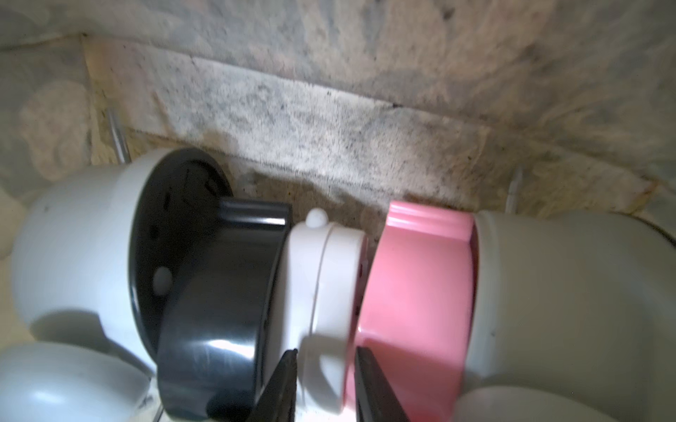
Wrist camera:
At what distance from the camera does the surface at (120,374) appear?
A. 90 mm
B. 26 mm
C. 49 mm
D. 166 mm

A

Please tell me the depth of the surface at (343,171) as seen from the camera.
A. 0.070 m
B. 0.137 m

B

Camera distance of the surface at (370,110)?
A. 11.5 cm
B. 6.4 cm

A

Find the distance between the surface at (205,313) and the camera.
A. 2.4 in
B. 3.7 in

B

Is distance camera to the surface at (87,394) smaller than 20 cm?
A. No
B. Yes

B

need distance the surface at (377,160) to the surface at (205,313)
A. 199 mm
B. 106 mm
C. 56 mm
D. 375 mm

B

